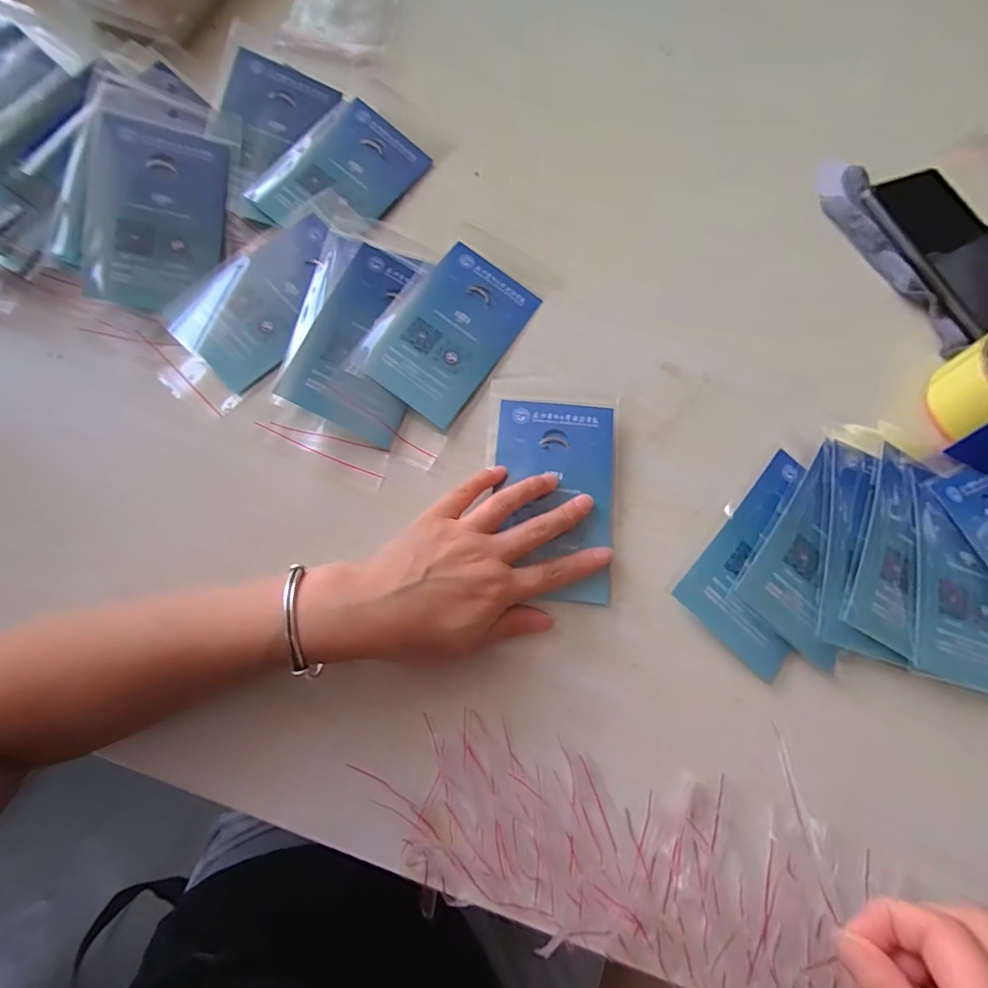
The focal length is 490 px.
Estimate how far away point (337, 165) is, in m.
0.40
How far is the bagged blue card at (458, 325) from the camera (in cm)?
36.7
